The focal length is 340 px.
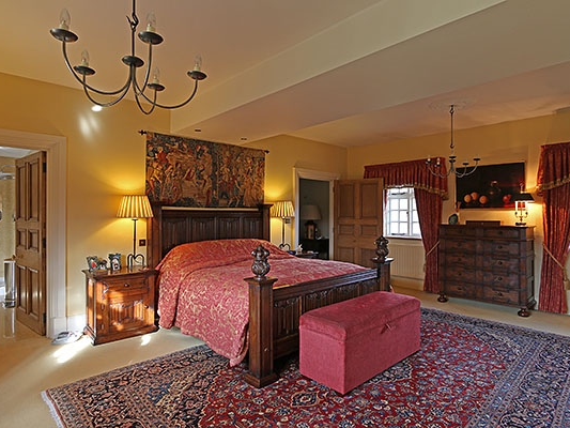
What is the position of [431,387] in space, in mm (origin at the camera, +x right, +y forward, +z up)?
(1113, 2580, -1318)

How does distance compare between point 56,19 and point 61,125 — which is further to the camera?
point 61,125

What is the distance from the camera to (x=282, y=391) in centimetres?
255

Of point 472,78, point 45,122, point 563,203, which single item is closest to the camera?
point 472,78

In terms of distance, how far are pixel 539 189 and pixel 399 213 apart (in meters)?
2.23

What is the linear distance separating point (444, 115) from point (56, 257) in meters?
5.02

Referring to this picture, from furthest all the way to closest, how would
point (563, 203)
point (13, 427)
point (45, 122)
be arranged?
point (563, 203) → point (45, 122) → point (13, 427)

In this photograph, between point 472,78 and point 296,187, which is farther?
point 296,187

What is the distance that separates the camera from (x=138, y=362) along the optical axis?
3.07 metres

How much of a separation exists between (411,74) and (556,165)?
322 centimetres

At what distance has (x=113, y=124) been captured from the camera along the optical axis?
4092 millimetres

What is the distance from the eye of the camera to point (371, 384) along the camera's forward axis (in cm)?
262

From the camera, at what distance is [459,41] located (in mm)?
2058

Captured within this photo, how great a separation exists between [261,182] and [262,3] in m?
3.32

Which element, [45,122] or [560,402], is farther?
[45,122]

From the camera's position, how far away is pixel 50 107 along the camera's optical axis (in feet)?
12.1

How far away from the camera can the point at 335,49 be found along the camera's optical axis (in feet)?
8.13

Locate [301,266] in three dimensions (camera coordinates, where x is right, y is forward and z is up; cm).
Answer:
(18, 381, -59)

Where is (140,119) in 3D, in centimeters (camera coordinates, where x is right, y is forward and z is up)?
(-179, 429, 118)

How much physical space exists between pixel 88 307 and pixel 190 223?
1.49 metres

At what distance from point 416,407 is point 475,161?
4.10 m

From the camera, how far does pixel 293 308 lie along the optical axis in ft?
9.85

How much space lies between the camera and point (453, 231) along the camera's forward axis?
500cm
